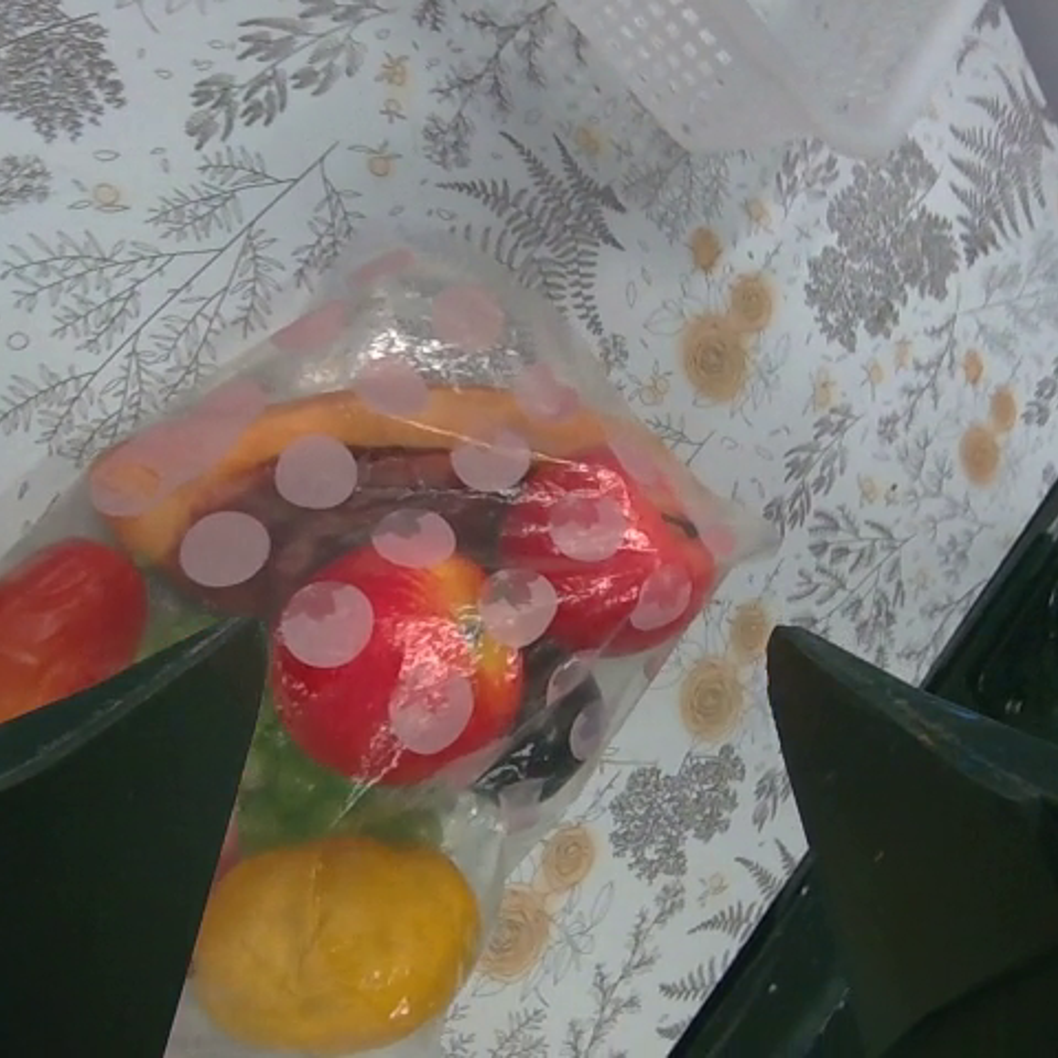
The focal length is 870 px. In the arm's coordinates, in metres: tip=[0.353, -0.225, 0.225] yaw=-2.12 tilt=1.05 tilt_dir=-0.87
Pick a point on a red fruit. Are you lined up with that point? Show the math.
Red fruit: pixel (393, 682)
Going straight down, the gripper lands at: (323, 631)
Offset right in the image ~ 0.018 m
Offset up in the image ~ -0.014 m
Image right, in the arm's axes = (cos(yaw), sin(yaw)) = (cos(-2.12), sin(-2.12)) = (-0.522, -0.853)
Image up, in the arm's axes = (-sin(yaw), cos(yaw)) = (0.853, -0.522)
Move = offset right * image right + offset up * image up = 0.018 * (-0.522, -0.853) + (-0.014) * (0.853, -0.522) = (-0.021, -0.008) m
Target = tip + move = (0.353, -0.225) + (-0.021, -0.008) = (0.332, -0.233) m
Distance to move = sqrt((-0.021)**2 + (-0.008)**2) = 0.022 m
Lined up (within 0.02 m)? 0.022 >= 0.02, so no
